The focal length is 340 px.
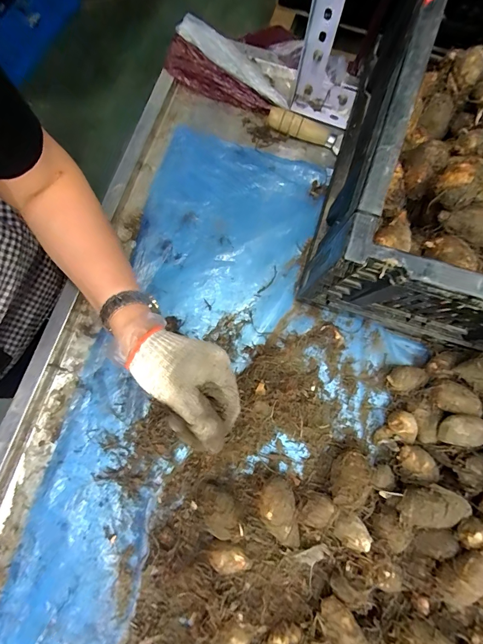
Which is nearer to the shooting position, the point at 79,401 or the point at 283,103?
the point at 79,401

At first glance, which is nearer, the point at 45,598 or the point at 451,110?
the point at 45,598

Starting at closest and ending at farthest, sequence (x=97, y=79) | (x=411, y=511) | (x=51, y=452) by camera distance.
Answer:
(x=411, y=511), (x=51, y=452), (x=97, y=79)

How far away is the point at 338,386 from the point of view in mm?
424

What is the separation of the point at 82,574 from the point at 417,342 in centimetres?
47.2

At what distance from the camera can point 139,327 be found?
1.034 ft

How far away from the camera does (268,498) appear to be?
36.5cm

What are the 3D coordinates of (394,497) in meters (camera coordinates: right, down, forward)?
(0.162, 0.186, 0.362)

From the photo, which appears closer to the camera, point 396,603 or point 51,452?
point 396,603

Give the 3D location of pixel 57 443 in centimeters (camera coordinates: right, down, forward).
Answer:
(-21.5, 14.2, 40.1)

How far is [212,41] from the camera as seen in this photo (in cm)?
47.2

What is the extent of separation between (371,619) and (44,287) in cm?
72.2

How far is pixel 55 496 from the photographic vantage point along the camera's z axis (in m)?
0.388

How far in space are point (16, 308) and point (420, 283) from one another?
26.97 inches

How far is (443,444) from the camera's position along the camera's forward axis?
38.1cm

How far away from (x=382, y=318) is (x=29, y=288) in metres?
0.624

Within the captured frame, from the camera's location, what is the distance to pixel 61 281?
2.326 feet

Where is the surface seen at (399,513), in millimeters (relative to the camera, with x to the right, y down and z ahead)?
(166, 201, 358)

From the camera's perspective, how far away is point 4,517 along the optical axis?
1.257 feet

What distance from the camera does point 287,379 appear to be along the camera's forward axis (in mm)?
416

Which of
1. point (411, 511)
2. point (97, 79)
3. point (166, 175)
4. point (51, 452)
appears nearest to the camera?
point (411, 511)

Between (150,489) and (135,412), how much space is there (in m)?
0.089

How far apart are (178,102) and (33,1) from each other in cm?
155.5
